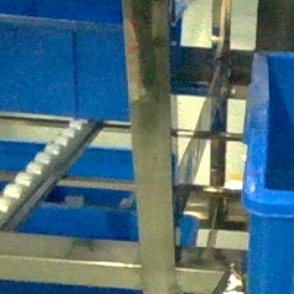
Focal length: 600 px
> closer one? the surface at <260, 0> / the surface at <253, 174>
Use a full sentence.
Of the surface at <260, 0> and the surface at <253, 174>, nearest the camera position is the surface at <253, 174>.
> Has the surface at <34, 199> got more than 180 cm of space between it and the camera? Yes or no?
no
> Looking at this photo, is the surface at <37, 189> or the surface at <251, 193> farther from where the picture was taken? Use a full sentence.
Of the pair the surface at <37, 189> and the surface at <251, 193>, the one farther out is the surface at <37, 189>.
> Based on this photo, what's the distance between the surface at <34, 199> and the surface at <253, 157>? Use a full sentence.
The distance from the surface at <34, 199> to the surface at <253, 157> is 43 cm.
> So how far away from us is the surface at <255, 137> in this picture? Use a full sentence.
Looking through the camera, the surface at <255, 137> is about 56 cm away.
